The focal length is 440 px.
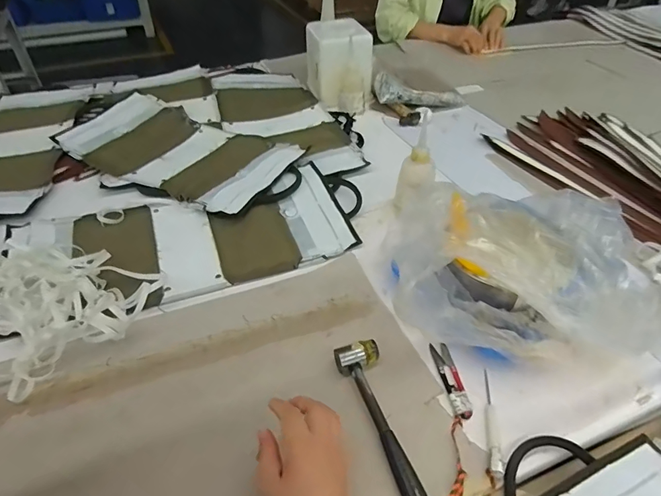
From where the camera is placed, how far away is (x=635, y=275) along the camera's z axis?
0.615 meters

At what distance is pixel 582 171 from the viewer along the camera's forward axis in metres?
0.918

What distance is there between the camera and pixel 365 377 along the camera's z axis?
0.513 m

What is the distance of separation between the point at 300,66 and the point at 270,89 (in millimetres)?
150

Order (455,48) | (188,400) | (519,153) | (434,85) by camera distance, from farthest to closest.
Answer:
(455,48)
(434,85)
(519,153)
(188,400)

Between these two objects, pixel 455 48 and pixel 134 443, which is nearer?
pixel 134 443

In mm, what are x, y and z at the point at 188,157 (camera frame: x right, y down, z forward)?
(-286, -182, 887)

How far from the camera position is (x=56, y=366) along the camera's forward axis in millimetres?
532

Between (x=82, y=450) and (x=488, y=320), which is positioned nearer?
(x=82, y=450)

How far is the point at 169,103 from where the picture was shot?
1022 millimetres

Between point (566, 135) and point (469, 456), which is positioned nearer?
point (469, 456)

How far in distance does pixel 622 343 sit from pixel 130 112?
3.291 ft

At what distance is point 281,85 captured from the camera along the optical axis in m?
1.146

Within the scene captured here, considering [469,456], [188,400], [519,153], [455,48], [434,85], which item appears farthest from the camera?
[455,48]

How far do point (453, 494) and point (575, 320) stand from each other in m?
0.208

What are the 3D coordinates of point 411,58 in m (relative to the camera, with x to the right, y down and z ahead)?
(0.224, -0.525, 1.216)

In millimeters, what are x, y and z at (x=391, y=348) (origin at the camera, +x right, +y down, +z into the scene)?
(78, 128, 561)

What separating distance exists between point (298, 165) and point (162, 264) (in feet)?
1.033

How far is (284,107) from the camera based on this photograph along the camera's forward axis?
1.077m

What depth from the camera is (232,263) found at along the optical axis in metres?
0.679

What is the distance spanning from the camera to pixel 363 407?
49.8 cm

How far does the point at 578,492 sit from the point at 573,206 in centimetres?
33.3

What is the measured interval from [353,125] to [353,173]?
0.221 meters
